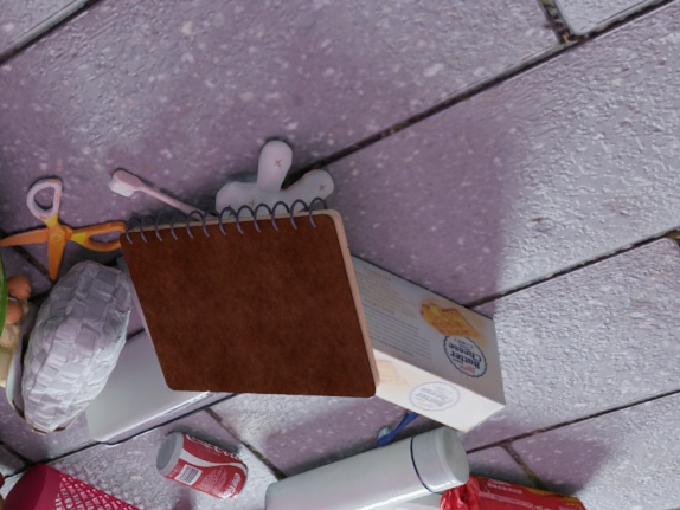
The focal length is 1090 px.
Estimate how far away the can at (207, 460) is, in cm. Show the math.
Edges: (158, 448), (244, 484)
Physical size ≈ 10.5 cm
Size in pixels = sqrt((244 - 158)^2 + (484 - 448)^2) = 93 px
Depth = focal length * physical size / size in pixels = 1090 * 10.5 / 93 = 123.1 cm
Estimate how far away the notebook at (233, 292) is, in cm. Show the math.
Edges: (137, 299), (360, 299)
Physical size ≈ 18.9 cm
Size in pixels = 360 - 137 = 223 px
Depth = focal length * physical size / size in pixels = 1090 * 18.9 / 223 = 92.4 cm
